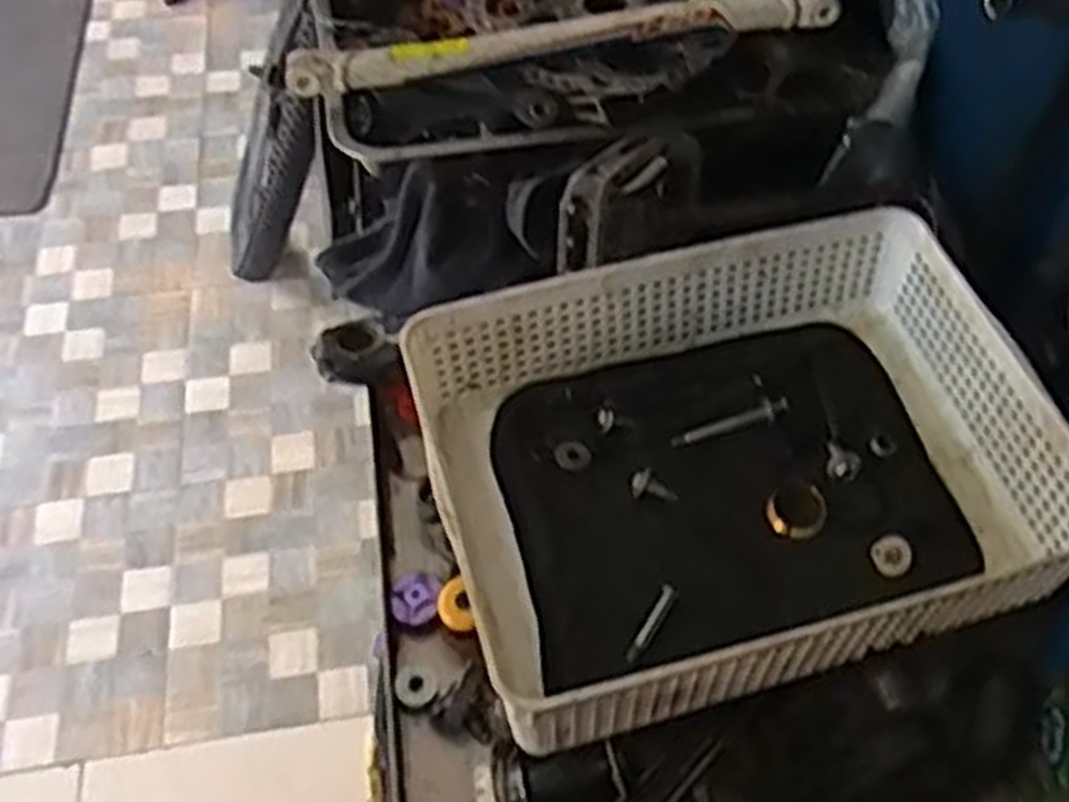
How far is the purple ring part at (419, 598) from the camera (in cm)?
63.5
